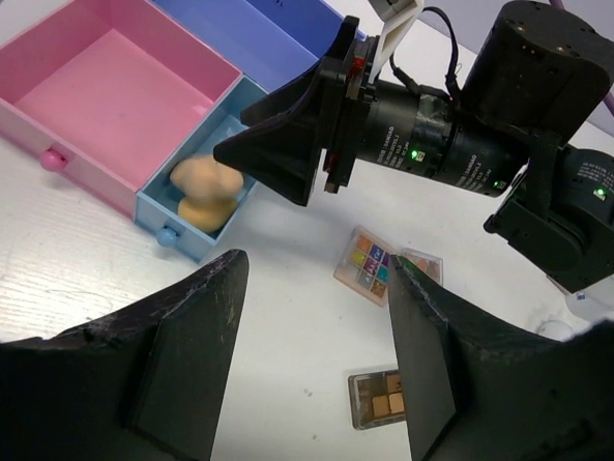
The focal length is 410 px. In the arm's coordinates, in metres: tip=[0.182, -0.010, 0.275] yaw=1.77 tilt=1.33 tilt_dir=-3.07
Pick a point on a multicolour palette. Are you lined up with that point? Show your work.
Multicolour palette: at (362, 269)
Going straight down, the gripper lands at: (190, 339)
Offset right in the image ≈ 0.181 m
Offset up in the image ≈ 0.089 m
Image right, in the arm's axes = (cos(yaw), sin(yaw)) = (cos(1.77), sin(1.77)) = (-0.198, 0.980)
Image up, in the arm's axes = (-sin(yaw), cos(yaw)) = (-0.980, -0.198)
Move = offset right × image right + offset up × image up = 0.181 × (-0.198, 0.980) + 0.089 × (-0.980, -0.198) = (-0.123, 0.160) m
New position = tip + move = (0.182, -0.010) + (-0.123, 0.160) = (0.059, 0.150) m
Length of the move = √((-0.123)² + 0.160²) = 0.202 m
Lined up (within 0.02 m)? 0.202 ≥ 0.02, so no
